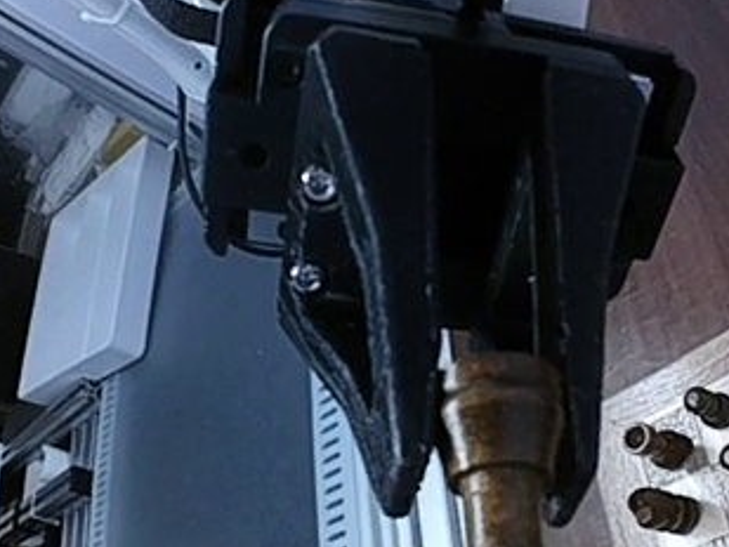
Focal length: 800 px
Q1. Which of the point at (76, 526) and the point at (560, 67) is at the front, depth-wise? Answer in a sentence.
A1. The point at (76, 526) and the point at (560, 67) differ in depth, and the closer of them is the point at (560, 67).

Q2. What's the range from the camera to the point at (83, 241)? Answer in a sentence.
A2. Measured from the camera, the point at (83, 241) is 0.958m away.

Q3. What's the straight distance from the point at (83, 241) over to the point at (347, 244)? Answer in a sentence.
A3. A straight line from the point at (83, 241) to the point at (347, 244) would be 0.879m long.

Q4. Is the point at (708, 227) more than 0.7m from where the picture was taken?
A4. Nope.

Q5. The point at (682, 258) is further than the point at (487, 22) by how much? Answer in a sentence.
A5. The point at (682, 258) is more remote from the camera than the point at (487, 22) by 0.225m.

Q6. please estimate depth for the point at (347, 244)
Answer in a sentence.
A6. The point at (347, 244) sits 0.150m from the camera.

